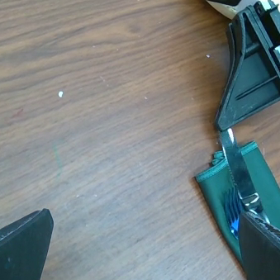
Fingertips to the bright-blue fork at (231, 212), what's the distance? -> 20 centimetres
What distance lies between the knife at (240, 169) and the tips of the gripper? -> 22 centimetres
